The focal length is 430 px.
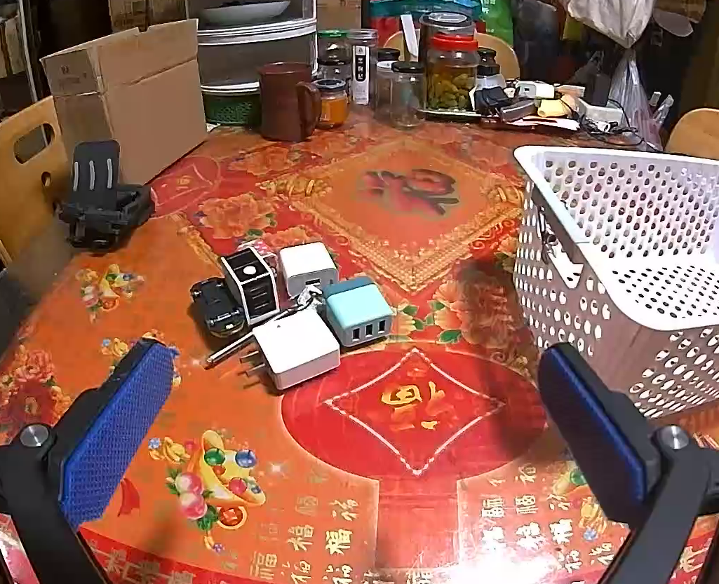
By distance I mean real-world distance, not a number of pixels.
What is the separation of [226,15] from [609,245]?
704 mm

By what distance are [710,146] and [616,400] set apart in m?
1.029

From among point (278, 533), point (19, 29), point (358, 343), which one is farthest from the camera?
point (19, 29)

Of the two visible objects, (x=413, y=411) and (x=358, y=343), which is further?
(x=358, y=343)

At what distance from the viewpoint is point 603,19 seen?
2.596 ft

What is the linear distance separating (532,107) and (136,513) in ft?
2.752

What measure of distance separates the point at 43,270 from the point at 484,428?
0.476m

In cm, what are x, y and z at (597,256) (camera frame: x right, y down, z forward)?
(12.8, -1.5, 20.7)

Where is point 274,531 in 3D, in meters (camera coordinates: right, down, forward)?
(-0.050, 0.148, 0.232)

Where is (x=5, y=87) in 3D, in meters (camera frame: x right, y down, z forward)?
(-1.378, -0.713, 1.105)

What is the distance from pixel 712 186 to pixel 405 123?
0.516m

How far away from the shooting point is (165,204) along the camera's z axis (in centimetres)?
51.5

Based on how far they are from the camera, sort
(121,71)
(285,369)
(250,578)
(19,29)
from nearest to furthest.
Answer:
(250,578), (285,369), (121,71), (19,29)

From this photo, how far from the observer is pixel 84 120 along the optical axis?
1.466ft

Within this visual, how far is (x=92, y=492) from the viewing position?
0.068 metres

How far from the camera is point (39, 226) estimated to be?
58.2 centimetres

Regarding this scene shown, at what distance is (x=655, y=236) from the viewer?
14.95 inches

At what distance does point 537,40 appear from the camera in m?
1.200

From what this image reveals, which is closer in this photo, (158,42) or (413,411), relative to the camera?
(413,411)

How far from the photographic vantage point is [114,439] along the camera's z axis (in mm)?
80

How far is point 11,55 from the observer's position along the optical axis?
104.3 cm

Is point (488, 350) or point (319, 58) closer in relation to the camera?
point (488, 350)

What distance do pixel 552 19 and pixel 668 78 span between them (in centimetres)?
46.4
